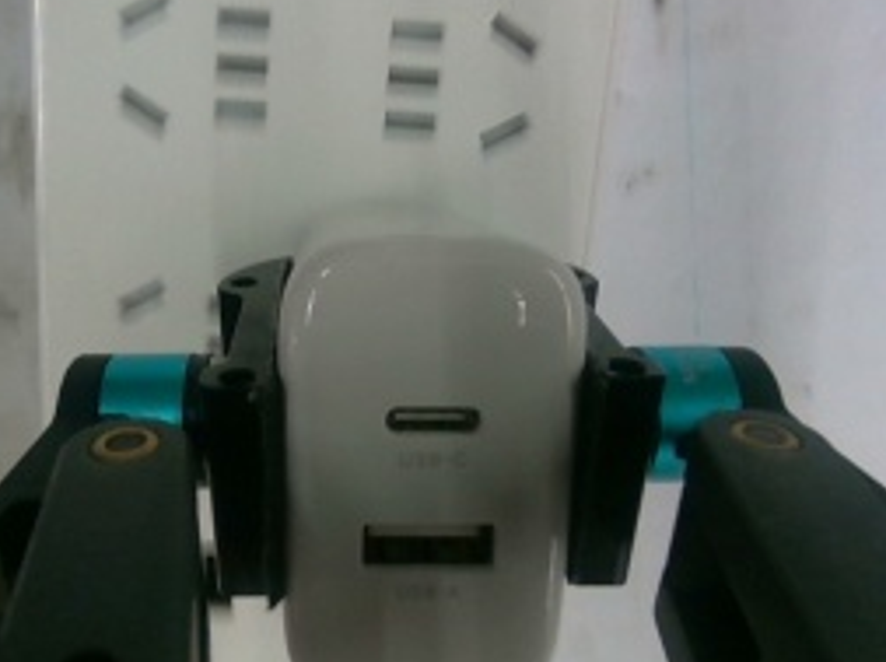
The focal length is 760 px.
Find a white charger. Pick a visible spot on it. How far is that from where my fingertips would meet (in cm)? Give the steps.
Where the fingertips would meet: at (398, 408), depth ≈ 11.2 cm
White charger: at (428, 320), depth ≈ 6.3 cm
Ahead = object depth - fingertip depth = 6.3 - 11.2 = -4.9 cm
Right of the fingertips ≈ -0.1 cm
Down from the fingertips ≈ -1.0 cm
Total distance = sqrt(ahead^2 + right^2 + down^2) = sqrt((-4.9)^2 + (-0.1)^2 + (-1.0)^2) = 5.0 cm
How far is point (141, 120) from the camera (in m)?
0.11
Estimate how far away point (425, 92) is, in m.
0.11
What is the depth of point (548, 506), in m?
0.06
